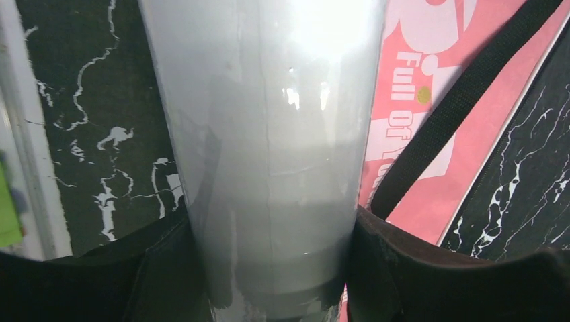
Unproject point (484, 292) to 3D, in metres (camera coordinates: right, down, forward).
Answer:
(0.032, 0.020, 0.045)

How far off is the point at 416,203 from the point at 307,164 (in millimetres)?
199

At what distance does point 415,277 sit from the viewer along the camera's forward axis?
0.202 ft

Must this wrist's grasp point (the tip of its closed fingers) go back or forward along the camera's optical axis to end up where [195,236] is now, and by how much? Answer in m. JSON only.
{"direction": "back", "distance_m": 0.048}

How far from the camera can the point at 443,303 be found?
2.13 inches

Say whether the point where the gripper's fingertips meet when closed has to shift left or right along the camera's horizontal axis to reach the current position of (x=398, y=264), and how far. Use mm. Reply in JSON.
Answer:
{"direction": "right", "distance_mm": 31}

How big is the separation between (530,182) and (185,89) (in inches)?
13.66

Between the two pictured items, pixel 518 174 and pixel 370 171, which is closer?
pixel 370 171

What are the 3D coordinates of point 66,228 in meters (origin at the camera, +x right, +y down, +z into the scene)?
(-0.146, 0.044, 0.198)

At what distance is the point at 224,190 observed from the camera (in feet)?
0.235

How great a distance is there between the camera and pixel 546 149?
266 millimetres

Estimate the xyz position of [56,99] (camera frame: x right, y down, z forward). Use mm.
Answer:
(-125, -36, 161)

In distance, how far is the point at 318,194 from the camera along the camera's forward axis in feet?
0.246

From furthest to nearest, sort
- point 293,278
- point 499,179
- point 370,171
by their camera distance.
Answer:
point 499,179, point 370,171, point 293,278

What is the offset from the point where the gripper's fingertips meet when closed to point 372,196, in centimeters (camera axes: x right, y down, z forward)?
(7.0, 0.6, 6.3)

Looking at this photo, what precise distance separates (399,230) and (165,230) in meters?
0.075

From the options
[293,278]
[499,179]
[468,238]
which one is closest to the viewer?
[293,278]

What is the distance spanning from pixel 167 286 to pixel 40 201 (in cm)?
17.0

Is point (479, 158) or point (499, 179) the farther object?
point (499, 179)

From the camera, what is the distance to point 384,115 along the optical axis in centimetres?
18.7

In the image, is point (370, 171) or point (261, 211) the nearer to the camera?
point (261, 211)

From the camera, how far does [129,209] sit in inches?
7.90

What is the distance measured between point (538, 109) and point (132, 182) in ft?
1.066

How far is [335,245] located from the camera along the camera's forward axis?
0.293ft

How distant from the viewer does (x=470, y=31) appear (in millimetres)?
184

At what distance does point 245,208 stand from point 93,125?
14.5 centimetres

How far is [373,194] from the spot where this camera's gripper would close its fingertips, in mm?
94
